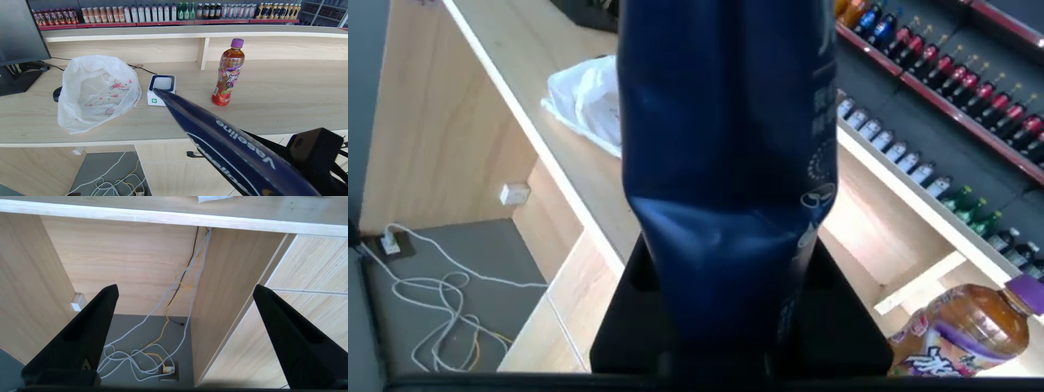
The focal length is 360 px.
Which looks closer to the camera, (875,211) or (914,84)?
(875,211)

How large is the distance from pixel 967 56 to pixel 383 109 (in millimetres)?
2320

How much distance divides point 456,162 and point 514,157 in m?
0.185

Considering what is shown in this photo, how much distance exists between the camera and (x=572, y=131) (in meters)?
0.458

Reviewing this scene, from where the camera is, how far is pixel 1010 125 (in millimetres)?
1632

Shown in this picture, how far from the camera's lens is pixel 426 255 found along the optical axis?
126.3 centimetres

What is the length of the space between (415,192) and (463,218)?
0.229m

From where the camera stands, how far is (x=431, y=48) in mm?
894

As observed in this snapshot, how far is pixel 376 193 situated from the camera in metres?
1.106

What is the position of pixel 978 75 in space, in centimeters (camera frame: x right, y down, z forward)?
(134.0, -56.9, 169.5)

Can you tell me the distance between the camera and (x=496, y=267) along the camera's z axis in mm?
1359

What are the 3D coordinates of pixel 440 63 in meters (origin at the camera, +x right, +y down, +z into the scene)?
(-0.670, -0.345, 0.930)

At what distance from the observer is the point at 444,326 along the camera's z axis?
113.9 centimetres

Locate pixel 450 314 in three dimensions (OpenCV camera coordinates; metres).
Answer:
(-0.812, 0.393, 1.173)

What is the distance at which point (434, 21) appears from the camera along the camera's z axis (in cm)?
85.7

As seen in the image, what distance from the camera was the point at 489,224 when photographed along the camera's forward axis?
1469 millimetres

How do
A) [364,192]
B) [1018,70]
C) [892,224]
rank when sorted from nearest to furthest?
[892,224] → [364,192] → [1018,70]

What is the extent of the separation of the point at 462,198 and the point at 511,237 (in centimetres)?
25.7

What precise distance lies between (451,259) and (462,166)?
1.183ft

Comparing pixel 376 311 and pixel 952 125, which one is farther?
pixel 952 125

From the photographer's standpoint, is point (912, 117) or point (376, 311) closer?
point (376, 311)

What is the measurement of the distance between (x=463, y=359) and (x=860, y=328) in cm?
136.6

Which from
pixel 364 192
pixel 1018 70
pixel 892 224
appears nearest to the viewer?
pixel 892 224
